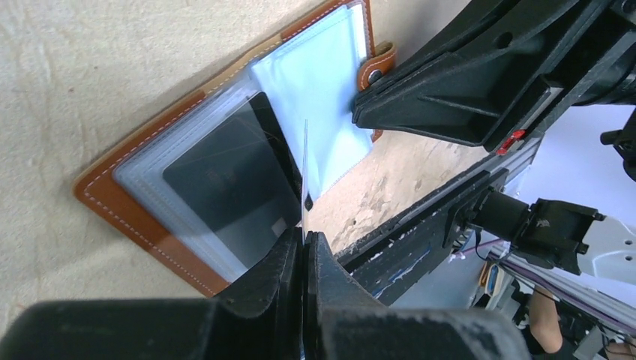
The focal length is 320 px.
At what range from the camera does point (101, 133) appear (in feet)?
0.371

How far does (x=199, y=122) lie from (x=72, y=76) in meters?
0.041

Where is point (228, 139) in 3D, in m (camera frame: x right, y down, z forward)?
(-0.041, -0.019, 0.139)

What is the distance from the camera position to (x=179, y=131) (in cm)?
12.1

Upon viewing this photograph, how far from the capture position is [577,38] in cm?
14.8

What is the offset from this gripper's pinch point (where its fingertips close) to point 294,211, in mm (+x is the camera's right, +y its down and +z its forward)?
(-9, -7, 44)

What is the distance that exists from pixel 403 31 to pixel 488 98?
0.070 meters

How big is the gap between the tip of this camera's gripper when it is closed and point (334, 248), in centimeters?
12.2

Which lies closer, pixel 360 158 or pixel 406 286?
pixel 360 158

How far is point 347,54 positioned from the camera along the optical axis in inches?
6.62

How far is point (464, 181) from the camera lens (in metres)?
0.442

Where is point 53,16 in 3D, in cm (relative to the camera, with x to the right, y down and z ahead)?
(-7.8, -4.8, 9.2)

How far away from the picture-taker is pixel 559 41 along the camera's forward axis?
14.7 centimetres

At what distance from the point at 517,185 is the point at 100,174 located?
30.07 inches

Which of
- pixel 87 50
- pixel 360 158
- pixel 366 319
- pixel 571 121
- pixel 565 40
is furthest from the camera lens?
pixel 571 121

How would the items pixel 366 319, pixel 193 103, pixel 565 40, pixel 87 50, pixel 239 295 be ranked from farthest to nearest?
pixel 565 40
pixel 193 103
pixel 87 50
pixel 239 295
pixel 366 319

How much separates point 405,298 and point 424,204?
0.154 metres

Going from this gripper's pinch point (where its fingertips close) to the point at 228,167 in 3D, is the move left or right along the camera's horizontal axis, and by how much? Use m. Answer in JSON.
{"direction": "left", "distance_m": 0.035}

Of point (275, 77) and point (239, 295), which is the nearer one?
point (239, 295)

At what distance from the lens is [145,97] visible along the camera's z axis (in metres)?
0.118

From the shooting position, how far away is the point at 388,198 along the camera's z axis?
296mm

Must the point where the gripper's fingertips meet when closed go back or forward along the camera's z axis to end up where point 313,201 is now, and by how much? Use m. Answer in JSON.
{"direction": "forward", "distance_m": 0.057}

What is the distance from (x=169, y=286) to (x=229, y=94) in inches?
4.02

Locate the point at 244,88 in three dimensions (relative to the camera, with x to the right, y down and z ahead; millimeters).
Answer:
(-34, -40, 136)

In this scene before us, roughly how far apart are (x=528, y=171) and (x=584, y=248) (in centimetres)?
38.2

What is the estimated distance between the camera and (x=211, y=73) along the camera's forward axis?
0.434 ft

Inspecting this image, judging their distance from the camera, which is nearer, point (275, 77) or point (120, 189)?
point (120, 189)
